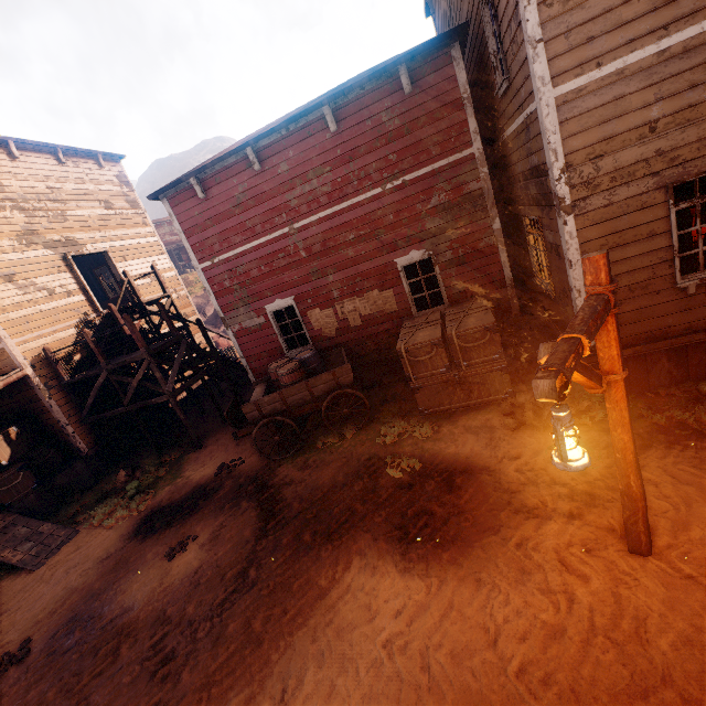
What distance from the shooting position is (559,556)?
13.8ft

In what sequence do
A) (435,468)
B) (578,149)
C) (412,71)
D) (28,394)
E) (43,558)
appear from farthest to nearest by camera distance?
(28,394) > (43,558) > (412,71) > (435,468) > (578,149)

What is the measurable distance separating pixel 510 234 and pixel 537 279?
273 cm

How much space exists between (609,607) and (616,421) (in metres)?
1.91

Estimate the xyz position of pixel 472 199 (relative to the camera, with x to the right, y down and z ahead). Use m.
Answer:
(2.74, -3.53, 8.09)

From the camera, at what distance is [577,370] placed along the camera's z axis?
276cm

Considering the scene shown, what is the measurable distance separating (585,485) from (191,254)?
1053cm

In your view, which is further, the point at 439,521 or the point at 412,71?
the point at 412,71

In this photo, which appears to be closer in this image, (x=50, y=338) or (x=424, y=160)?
(x=424, y=160)

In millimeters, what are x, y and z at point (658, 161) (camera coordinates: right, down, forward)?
(4209, -2641, 4871)

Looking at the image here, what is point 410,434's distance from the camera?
7.66m

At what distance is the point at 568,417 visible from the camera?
7.33 feet

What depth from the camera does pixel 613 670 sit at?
313 cm

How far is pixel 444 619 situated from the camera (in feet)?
13.2

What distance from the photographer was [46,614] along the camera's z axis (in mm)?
6523

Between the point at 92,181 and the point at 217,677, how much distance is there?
56.7 ft

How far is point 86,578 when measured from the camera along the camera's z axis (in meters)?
7.09

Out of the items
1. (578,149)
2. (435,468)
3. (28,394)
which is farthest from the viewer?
(28,394)

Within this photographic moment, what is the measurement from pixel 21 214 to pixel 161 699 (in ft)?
46.8

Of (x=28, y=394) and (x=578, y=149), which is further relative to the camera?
(x=28, y=394)

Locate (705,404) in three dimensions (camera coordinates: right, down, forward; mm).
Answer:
(5347, 778, 5355)

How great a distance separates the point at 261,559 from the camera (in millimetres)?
5859

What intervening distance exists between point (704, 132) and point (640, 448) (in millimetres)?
4354
